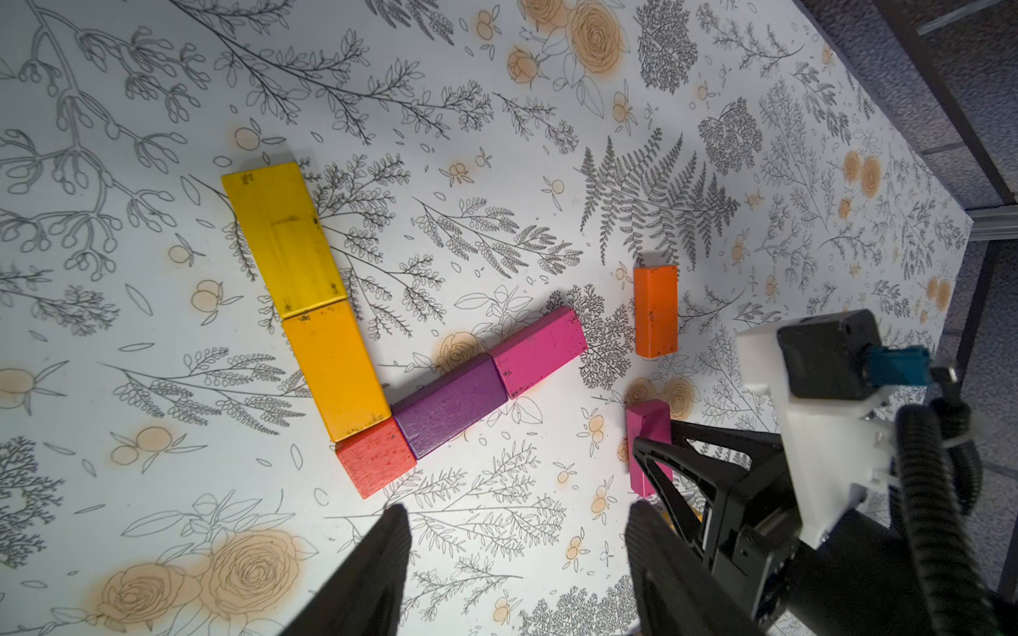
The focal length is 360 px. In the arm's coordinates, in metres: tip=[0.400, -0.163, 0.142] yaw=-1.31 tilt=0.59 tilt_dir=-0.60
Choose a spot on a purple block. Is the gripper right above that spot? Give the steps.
Purple block: at (448, 405)
Spot straight below the gripper: (422, 399)
Error right in the image ≈ 0.013 m
Error up in the image ≈ -0.006 m
Image right, in the arm's axes = (cos(yaw), sin(yaw)) = (cos(-1.31), sin(-1.31)) = (0.258, -0.966)
Image up, in the arm's axes = (-sin(yaw), cos(yaw)) = (0.966, 0.258)
Move = error right × image right + error up × image up = 0.013 × (0.258, -0.966) + (-0.006) × (0.966, 0.258) = (-0.002, -0.014) m
Goal = tip + move = (0.400, -0.163) + (-0.002, -0.014) = (0.398, -0.177) m
Distance to move = √((-0.002)² + (-0.014)²) = 0.014 m
Lined up (within 0.02 m)? 0.014 < 0.02, so yes
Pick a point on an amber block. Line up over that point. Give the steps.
Amber block: at (335, 370)
Spot straight below the gripper: (422, 399)
Error right in the image ≈ -0.040 m
Error up in the image ≈ 0.019 m
Image right, in the arm's axes = (cos(yaw), sin(yaw)) = (cos(-1.31), sin(-1.31)) = (0.258, -0.966)
Image up, in the arm's axes = (-sin(yaw), cos(yaw)) = (0.966, 0.258)
Move = error right × image right + error up × image up = -0.040 × (0.258, -0.966) + 0.019 × (0.966, 0.258) = (0.008, 0.044) m
Goal = tip + move = (0.400, -0.163) + (0.008, 0.044) = (0.408, -0.119) m
Distance to move = √(0.008² + 0.044²) = 0.045 m
Lined up to begin with (within 0.02 m)? 0.045 ≥ 0.02, so no
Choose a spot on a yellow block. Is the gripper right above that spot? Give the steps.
Yellow block: at (283, 235)
Spot straight below the gripper: (422, 399)
Error right in the image ≈ -0.058 m
Error up in the image ≈ 0.078 m
Image right, in the arm's axes = (cos(yaw), sin(yaw)) = (cos(-1.31), sin(-1.31)) = (0.258, -0.966)
Image up, in the arm's axes = (-sin(yaw), cos(yaw)) = (0.966, 0.258)
Move = error right × image right + error up × image up = -0.058 × (0.258, -0.966) + 0.078 × (0.966, 0.258) = (0.060, 0.076) m
Goal = tip + move = (0.400, -0.163) + (0.060, 0.076) = (0.460, -0.087) m
Distance to move = √(0.060² + 0.076²) = 0.097 m
Lined up (within 0.02 m)? 0.097 ≥ 0.02, so no
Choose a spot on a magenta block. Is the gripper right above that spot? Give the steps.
Magenta block: at (537, 351)
Spot straight below the gripper: (422, 399)
Error right in the image ≈ 0.068 m
Error up in the image ≈ 0.018 m
Image right, in the arm's axes = (cos(yaw), sin(yaw)) = (cos(-1.31), sin(-1.31)) = (0.258, -0.966)
Image up, in the arm's axes = (-sin(yaw), cos(yaw)) = (0.966, 0.258)
Move = error right × image right + error up × image up = 0.068 × (0.258, -0.966) + 0.018 × (0.966, 0.258) = (0.035, -0.061) m
Goal = tip + move = (0.400, -0.163) + (0.035, -0.061) = (0.435, -0.224) m
Distance to move = √(0.035² + (-0.061)²) = 0.070 m
Lined up (within 0.02 m)? 0.070 ≥ 0.02, so no
